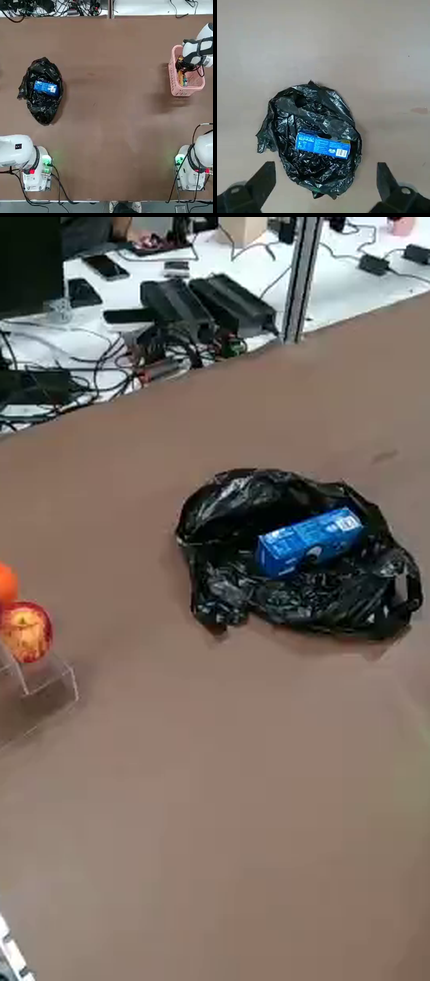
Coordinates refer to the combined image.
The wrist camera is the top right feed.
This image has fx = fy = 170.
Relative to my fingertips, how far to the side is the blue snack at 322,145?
My estimate is 4.2 cm left.
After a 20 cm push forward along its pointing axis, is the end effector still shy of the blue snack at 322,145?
Yes
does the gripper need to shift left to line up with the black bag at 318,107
Yes
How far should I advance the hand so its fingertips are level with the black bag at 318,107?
36.4 cm.
